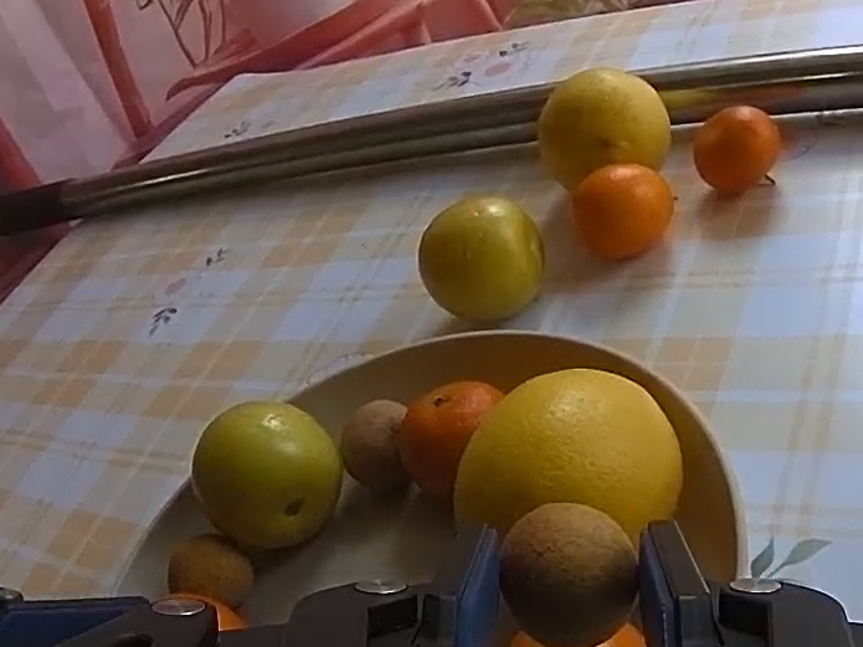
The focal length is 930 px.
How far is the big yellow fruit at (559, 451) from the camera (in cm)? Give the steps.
Actual size ≈ 5.4 cm
Opposite edges: (467, 445), (680, 459)
Size in pixels = sqrt((680 - 467)^2 + (459 - 445)^2) = 213 px
Distance = focal length * actual size / size in pixels = 930 * 5.4 / 213 = 23.6 cm
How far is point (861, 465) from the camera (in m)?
0.249
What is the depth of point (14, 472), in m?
0.393
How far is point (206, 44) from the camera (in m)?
0.832
